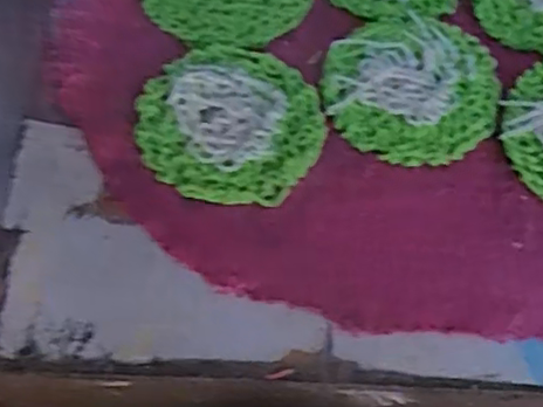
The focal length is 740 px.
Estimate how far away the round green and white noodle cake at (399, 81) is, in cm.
33.6
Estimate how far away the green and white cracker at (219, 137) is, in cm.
32.6
